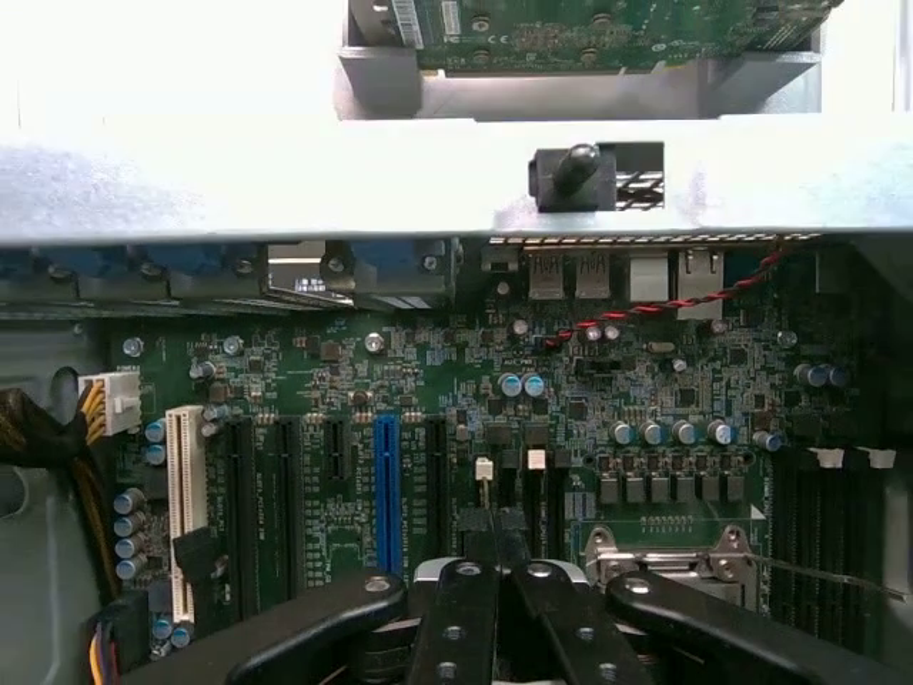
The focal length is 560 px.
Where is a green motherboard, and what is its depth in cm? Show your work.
Pixel: (531, 36)
Endpoints: (401, 37), (808, 37)
Size in the image = 808 − 401 = 407 px
Real size ≈ 14.5 cm
Distance from the camera = focal length × real size ÷ size in the image = 560 × 14.5 ÷ 407 = 20.0 cm
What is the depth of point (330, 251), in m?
0.12
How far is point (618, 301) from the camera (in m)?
0.23
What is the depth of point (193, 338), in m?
0.24
